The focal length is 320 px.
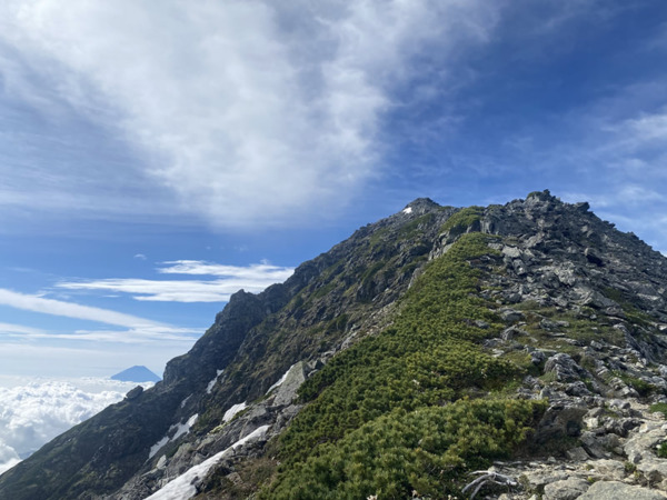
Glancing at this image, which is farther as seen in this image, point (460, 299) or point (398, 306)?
point (398, 306)

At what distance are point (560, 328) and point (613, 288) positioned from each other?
3372 cm

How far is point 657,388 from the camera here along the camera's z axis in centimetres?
2473

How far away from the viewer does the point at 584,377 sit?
87.6ft

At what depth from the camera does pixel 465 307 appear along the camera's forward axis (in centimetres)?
4562

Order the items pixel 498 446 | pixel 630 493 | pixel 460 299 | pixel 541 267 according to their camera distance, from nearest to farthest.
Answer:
pixel 630 493 → pixel 498 446 → pixel 460 299 → pixel 541 267

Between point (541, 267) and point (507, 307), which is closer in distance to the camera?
point (507, 307)

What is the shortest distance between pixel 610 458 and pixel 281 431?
3048 cm

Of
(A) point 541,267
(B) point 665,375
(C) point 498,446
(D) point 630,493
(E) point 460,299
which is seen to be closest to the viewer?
(D) point 630,493

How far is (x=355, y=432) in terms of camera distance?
972 inches

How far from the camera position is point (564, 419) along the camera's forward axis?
60.4ft

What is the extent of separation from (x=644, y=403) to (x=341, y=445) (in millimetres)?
22166

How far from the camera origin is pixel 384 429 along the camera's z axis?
73.5 ft

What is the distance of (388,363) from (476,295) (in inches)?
822

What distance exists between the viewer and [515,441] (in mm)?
17609

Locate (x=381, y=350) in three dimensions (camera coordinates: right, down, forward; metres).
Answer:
(6.43, 13.37, 42.91)

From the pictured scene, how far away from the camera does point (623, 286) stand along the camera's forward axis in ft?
207

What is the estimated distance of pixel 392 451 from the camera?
18.8 meters

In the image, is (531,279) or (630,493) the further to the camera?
(531,279)

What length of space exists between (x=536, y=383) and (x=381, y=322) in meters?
32.0

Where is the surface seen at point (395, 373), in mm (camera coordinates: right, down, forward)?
(6719, 13498, 35156)

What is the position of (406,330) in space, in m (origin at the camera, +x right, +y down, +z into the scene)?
(10.23, 11.32, 45.34)

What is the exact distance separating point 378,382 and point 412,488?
1963cm
